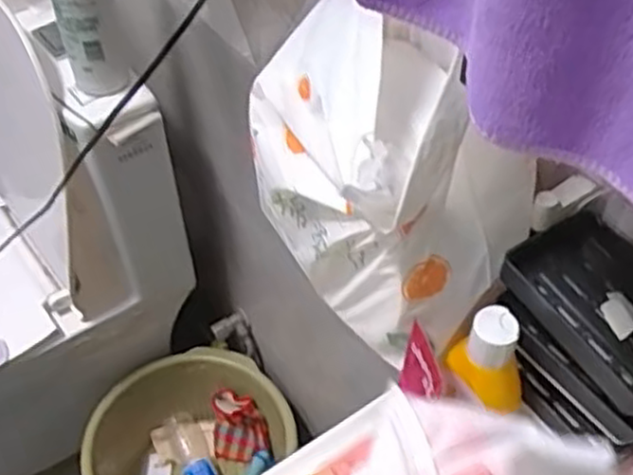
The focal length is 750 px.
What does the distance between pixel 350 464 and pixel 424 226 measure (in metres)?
0.200

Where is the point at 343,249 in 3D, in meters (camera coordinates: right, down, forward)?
(0.019, 0.011, 0.556)

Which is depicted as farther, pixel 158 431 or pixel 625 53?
pixel 158 431

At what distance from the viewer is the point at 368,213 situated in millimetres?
443

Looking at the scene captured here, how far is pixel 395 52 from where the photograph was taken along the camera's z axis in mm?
578

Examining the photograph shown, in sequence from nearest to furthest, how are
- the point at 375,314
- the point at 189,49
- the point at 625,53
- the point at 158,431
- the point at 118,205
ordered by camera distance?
the point at 625,53 → the point at 375,314 → the point at 189,49 → the point at 118,205 → the point at 158,431

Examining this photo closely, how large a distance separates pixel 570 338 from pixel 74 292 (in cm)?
97.1

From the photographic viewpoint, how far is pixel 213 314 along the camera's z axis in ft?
4.486

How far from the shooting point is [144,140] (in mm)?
1020

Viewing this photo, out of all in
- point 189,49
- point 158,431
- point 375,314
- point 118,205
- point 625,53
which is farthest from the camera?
point 158,431

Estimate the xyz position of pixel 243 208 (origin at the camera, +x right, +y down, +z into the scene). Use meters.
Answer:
(-0.119, -0.043, 1.209)

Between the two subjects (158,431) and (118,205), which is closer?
(118,205)

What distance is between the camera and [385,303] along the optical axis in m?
0.530

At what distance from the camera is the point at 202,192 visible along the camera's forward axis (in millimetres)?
1197

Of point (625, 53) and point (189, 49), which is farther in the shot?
point (189, 49)

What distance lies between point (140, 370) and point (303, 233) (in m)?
0.898

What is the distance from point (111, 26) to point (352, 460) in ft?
2.561

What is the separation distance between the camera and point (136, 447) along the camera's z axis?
1.458 metres

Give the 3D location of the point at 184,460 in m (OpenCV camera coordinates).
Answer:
(-0.262, 0.441, 1.432)

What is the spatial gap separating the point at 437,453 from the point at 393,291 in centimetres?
22.0

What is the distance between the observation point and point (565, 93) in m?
0.309

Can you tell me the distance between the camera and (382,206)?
0.439 metres

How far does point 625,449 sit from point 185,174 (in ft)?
2.670
